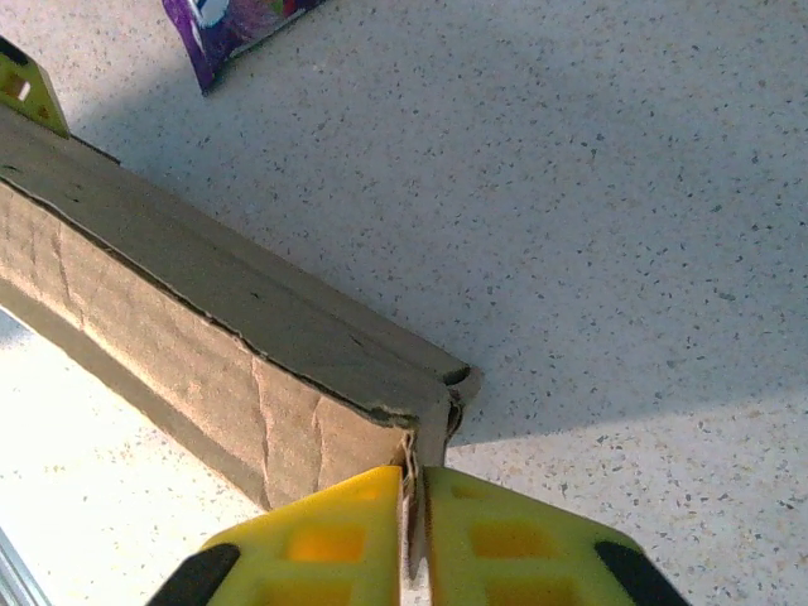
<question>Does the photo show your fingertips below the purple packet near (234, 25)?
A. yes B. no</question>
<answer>A. yes</answer>
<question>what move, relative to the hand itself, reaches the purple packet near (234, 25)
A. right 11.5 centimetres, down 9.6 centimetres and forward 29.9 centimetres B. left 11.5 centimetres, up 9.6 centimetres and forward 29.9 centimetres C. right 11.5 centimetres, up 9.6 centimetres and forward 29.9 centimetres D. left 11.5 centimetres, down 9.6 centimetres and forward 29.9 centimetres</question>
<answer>B. left 11.5 centimetres, up 9.6 centimetres and forward 29.9 centimetres</answer>
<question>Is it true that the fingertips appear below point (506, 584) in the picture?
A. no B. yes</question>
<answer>A. no</answer>
